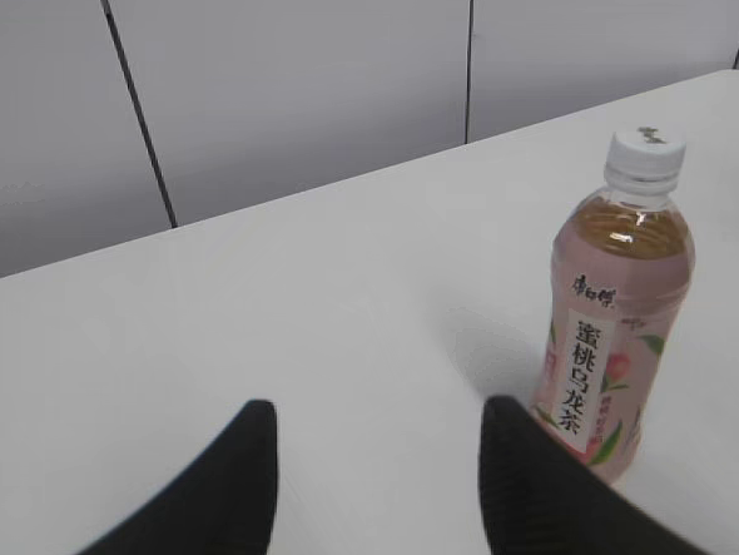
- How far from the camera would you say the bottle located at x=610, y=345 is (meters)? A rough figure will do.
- 0.30 m
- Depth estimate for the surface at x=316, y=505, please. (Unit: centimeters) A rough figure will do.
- 38 cm
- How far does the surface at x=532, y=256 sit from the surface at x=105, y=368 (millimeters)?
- 378 mm
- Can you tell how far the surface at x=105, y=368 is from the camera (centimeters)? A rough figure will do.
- 49 cm
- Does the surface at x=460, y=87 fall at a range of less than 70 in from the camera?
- yes
